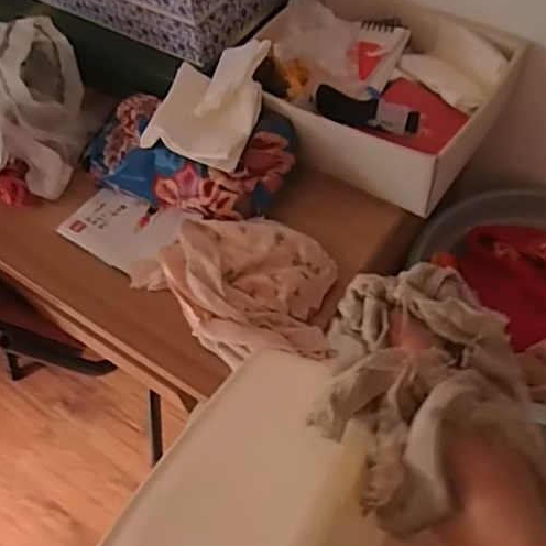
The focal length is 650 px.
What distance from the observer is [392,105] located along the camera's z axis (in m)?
0.669

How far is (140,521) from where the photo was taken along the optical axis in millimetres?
301

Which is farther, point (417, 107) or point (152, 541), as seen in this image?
point (417, 107)

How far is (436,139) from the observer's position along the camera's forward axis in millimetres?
675

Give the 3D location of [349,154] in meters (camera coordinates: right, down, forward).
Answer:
(0.080, -0.124, 0.676)

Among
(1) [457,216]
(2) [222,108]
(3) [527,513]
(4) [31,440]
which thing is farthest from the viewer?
(4) [31,440]

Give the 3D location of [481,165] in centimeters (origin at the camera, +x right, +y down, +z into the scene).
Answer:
(27.6, -14.3, 86.0)

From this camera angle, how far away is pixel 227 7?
71.1 centimetres

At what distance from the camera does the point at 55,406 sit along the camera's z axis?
143.6 cm

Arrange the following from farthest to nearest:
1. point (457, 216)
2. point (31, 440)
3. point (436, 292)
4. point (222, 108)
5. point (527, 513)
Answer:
1. point (31, 440)
2. point (457, 216)
3. point (222, 108)
4. point (436, 292)
5. point (527, 513)

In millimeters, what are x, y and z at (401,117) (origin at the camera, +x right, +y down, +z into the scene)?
(132, -161, 668)

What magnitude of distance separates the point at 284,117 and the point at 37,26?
0.954ft

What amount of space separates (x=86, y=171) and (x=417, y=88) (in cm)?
37.8

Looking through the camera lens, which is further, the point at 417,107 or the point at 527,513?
the point at 417,107

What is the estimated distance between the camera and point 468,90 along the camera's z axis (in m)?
0.684

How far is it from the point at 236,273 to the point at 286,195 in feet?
0.547

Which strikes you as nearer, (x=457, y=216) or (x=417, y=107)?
(x=417, y=107)

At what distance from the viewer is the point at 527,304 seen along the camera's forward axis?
2.360 ft

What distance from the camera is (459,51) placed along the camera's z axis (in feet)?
2.389

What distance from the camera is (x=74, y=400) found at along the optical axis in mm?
1468

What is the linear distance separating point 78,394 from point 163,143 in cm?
99.0

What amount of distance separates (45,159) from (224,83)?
22.9 centimetres

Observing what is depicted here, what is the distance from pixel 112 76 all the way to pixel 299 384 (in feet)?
2.095
